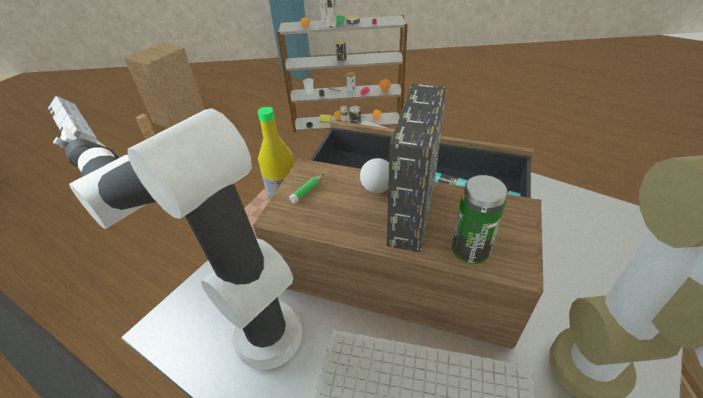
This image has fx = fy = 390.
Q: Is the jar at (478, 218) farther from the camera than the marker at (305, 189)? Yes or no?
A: no
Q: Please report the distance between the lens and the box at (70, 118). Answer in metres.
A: 0.848
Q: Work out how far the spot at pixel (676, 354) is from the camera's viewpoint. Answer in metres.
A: 0.558
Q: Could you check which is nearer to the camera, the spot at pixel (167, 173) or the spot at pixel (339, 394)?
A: spot at pixel (167, 173)
